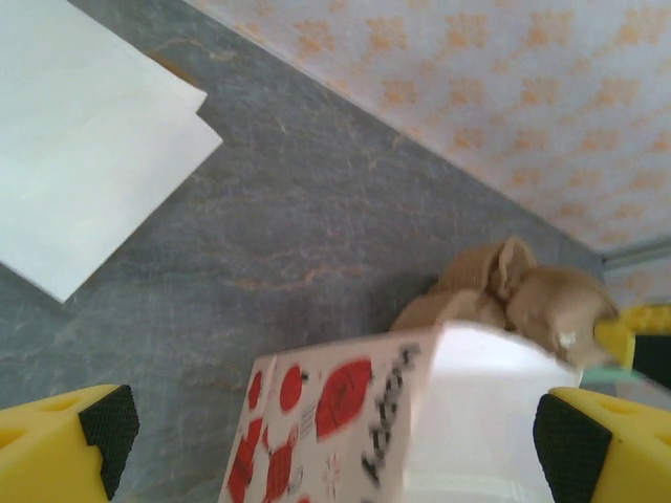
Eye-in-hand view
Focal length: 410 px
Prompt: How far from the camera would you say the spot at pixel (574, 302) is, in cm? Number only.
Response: 34.7

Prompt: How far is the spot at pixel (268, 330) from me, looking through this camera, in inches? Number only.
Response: 17.0

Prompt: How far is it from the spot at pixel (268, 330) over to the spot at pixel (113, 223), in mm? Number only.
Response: 185

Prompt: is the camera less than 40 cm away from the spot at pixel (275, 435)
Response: Yes

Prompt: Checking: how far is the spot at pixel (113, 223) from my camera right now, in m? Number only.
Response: 0.325

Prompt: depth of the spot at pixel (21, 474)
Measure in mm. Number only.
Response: 62

